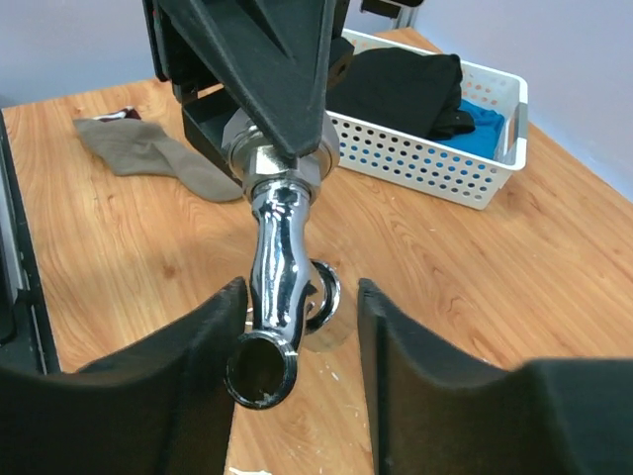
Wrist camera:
### For this photo, is point (399, 48) or point (455, 360) closer to the camera?
Looks like point (455, 360).

### How much distance separates the camera from point (136, 194)? A rough figure will do.
It's about 50 centimeters away.

### What is the distance between the camera and point (308, 161)? A rough figure will do.
The camera is 14 centimeters from point (308, 161).

### Please tell me the depth of point (429, 103) as seen from the camera. A rough figure will do.
55 centimeters from the camera.

### Looking at this photo, what's the depth of point (276, 256)? A rough figure will do.
It's roughly 13 centimeters from the lens.

### Can you tell how far point (416, 270) is from the camera? A rough figure will do.
Maybe 47 centimeters.

